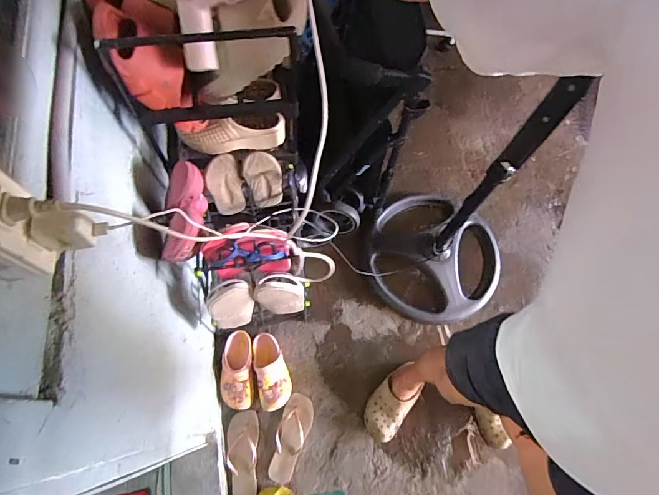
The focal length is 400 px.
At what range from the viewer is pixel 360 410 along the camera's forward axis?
1.24m

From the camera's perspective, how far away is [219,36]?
0.60m

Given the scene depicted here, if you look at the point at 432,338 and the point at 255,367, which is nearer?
the point at 255,367

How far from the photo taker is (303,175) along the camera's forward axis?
3.431 feet

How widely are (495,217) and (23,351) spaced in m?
1.45

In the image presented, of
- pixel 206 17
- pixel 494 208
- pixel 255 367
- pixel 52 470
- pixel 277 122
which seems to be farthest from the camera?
pixel 494 208

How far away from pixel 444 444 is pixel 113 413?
0.98 metres

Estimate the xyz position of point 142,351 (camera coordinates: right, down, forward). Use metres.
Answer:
(-0.348, 0.193, 0.735)

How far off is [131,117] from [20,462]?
0.64 metres

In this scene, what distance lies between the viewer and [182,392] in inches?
36.81

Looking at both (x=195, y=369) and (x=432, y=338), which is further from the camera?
(x=432, y=338)

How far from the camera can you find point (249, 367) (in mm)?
1205

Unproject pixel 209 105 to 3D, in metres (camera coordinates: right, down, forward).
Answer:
(-0.236, -0.278, 0.780)

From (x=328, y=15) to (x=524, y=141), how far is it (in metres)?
0.44

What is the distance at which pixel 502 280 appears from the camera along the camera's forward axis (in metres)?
1.40

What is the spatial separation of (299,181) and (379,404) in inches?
27.77

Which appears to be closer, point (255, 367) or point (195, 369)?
point (195, 369)

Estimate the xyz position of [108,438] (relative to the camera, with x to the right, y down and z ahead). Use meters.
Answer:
(-0.310, 0.268, 0.553)

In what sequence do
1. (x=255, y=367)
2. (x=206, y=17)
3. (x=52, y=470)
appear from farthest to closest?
1. (x=255, y=367)
2. (x=206, y=17)
3. (x=52, y=470)

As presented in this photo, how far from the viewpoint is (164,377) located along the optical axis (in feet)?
2.70

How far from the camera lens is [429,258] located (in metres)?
1.33

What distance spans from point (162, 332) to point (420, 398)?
83.6 cm

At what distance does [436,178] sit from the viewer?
158.9cm
